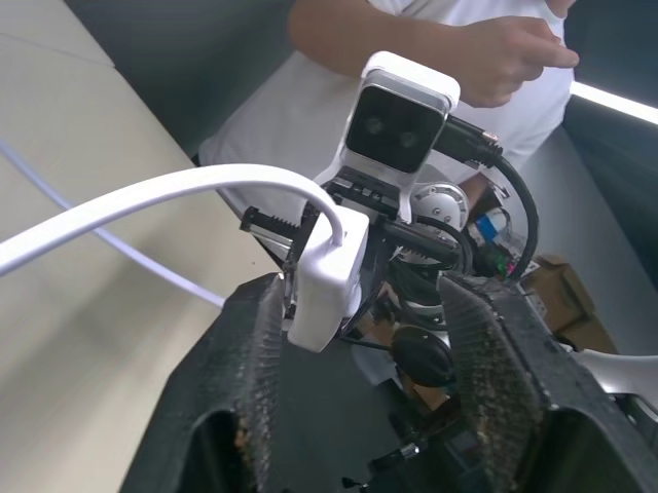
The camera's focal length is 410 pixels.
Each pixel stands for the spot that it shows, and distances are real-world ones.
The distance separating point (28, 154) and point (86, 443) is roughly 20.8 centimeters.
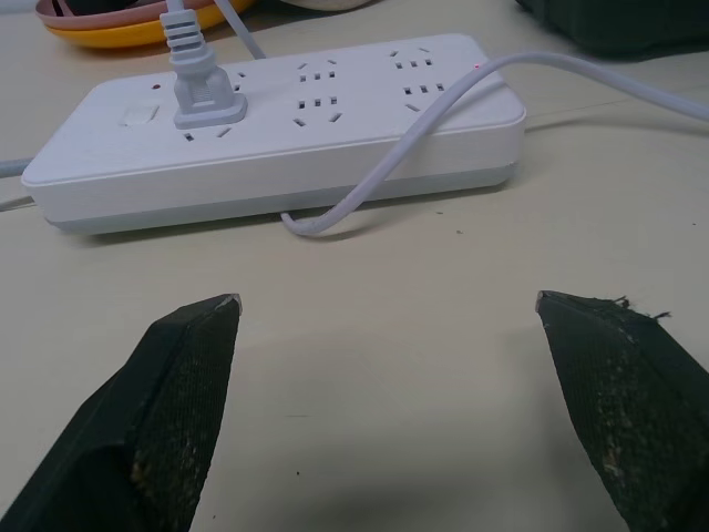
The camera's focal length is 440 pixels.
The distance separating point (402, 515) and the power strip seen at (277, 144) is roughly 12.9 centimeters.
